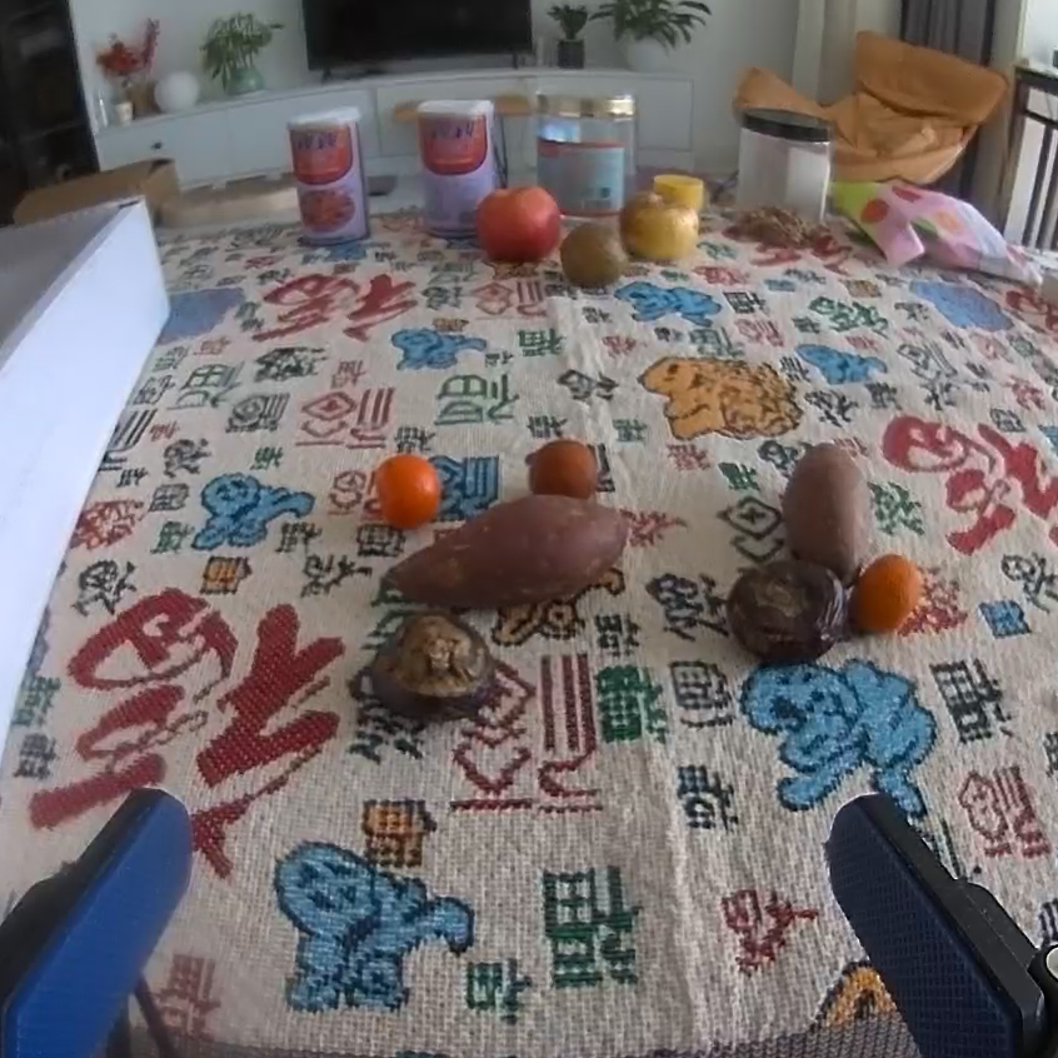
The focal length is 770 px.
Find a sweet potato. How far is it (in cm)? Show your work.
Position in the image: (539, 548)
Opposite edges: (392, 568), (625, 535)
Size in the image = √((625 − 392)² + (568 − 535)²) = 235 px
Real size ≈ 9.0 cm
Distance = focal length × real size / size in the image = 770 × 9.0 / 235 = 29.5 cm
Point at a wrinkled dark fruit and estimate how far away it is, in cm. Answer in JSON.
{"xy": [789, 610], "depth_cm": 26.9}
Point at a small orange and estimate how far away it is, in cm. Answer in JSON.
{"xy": [887, 588], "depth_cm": 27.1}
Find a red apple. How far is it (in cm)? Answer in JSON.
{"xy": [518, 226], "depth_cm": 55.1}
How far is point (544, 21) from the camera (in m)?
2.376
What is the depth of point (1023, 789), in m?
0.228
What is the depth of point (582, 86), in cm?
244.7
